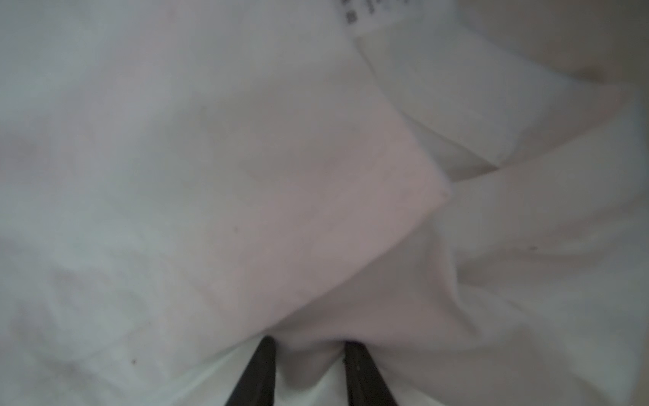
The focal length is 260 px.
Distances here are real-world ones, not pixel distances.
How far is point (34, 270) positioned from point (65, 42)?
0.071 m

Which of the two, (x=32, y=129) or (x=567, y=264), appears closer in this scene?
(x=32, y=129)

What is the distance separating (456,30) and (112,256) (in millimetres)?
133

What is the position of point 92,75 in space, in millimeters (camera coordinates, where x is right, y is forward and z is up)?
(-72, 75, 37)

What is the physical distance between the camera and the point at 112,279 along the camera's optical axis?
3.34 inches

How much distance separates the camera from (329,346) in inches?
3.88

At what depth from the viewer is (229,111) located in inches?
3.06

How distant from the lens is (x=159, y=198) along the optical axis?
8.2 centimetres

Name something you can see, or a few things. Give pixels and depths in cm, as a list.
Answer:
- T-shirt [143,133]: 7.8 cm
- small white tag [377,2]: 7.7 cm

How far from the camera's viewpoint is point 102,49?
0.241 ft

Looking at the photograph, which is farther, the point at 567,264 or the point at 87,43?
the point at 567,264

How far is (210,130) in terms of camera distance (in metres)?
0.079

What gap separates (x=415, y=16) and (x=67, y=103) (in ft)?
0.365

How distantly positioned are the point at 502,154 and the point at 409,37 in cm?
4.7

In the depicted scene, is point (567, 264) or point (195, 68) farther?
point (567, 264)

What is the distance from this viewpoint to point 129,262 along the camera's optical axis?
0.085 meters

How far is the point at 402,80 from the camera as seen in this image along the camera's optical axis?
8.3 cm

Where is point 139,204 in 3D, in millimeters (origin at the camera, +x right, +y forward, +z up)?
(-62, 82, -1)
